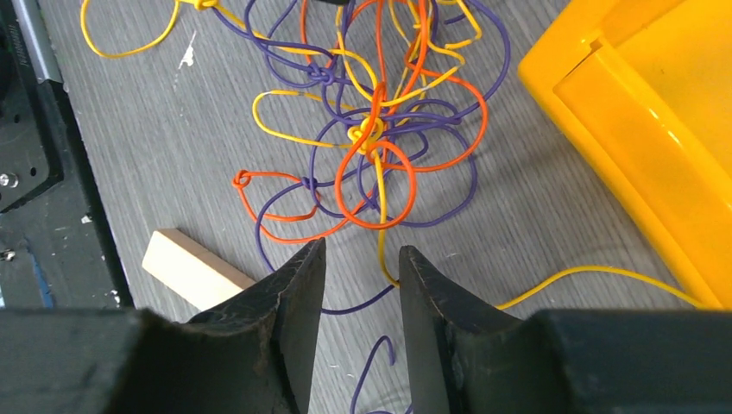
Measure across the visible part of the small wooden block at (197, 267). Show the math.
Real size: about 2.8 cm
Edge pixels: (179, 294), (208, 251)
Size in pixels = sqrt((208 - 179)^2 + (294 - 251)^2) = 52 px
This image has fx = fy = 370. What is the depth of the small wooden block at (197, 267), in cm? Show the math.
Depth = focal length * real size / size in pixels = 370 * 2.8 / 52 = 19.9 cm
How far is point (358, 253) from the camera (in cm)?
18.3
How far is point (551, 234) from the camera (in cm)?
15.5
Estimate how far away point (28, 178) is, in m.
0.249
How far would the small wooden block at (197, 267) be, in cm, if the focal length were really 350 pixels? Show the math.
Depth = focal length * real size / size in pixels = 350 * 2.8 / 52 = 18.8 cm
